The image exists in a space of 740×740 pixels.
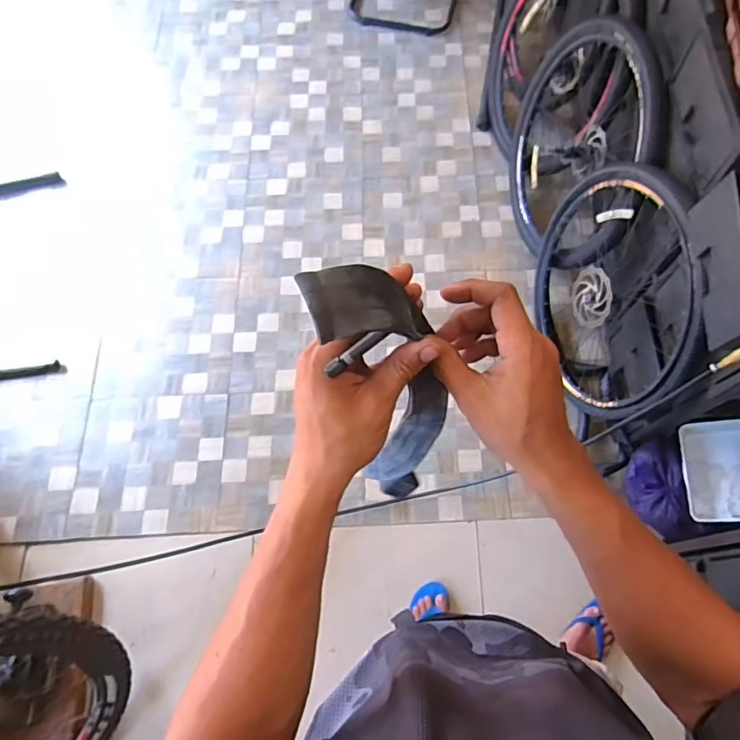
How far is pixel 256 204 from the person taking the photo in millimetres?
1908

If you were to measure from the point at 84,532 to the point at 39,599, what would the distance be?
189 mm

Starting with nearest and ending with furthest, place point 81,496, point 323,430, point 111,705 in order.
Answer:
point 323,430 → point 111,705 → point 81,496

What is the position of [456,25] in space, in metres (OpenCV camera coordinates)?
(0.364, -1.396, 2.207)

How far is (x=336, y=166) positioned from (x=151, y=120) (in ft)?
2.31

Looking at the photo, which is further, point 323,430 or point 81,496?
point 81,496

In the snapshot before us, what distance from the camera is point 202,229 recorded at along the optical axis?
186.9cm

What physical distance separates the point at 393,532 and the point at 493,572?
0.29 metres

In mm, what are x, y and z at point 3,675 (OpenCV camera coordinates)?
(-657, 559, 1036)

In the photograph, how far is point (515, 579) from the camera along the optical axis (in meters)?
1.36

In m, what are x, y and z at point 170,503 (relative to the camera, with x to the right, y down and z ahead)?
(-0.537, 0.372, 1.530)

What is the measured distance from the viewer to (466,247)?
1.78m

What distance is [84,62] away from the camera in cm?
212.8

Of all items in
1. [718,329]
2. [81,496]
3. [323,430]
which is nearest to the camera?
[323,430]

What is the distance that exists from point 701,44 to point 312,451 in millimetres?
1249

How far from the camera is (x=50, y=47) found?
2.14 metres

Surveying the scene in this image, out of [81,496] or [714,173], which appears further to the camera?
[81,496]

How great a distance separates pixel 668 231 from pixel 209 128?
63.96 inches

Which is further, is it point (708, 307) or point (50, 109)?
point (50, 109)

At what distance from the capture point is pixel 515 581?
136.3 cm

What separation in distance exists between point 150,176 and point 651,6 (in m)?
1.65

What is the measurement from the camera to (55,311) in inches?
71.42

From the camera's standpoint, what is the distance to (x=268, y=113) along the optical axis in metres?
2.07
